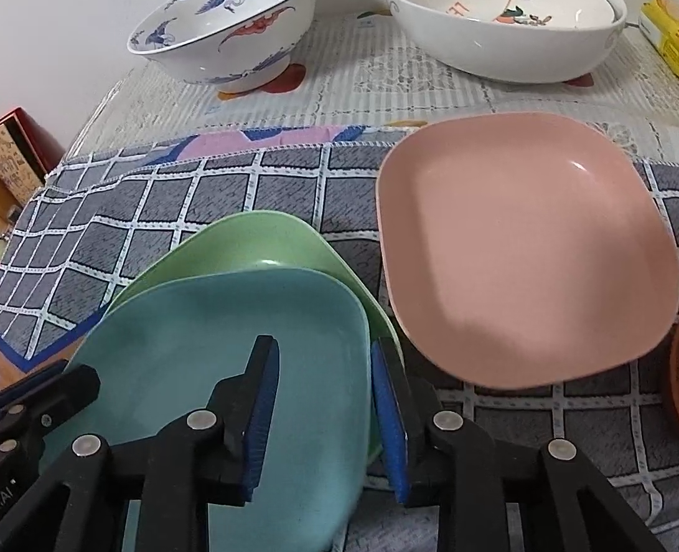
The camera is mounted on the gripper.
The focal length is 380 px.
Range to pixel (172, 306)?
Pixel (172, 306) sits about 16.4 cm away.
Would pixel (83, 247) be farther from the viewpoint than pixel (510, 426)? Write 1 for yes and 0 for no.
1
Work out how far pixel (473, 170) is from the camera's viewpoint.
About 19.5 cm from the camera.
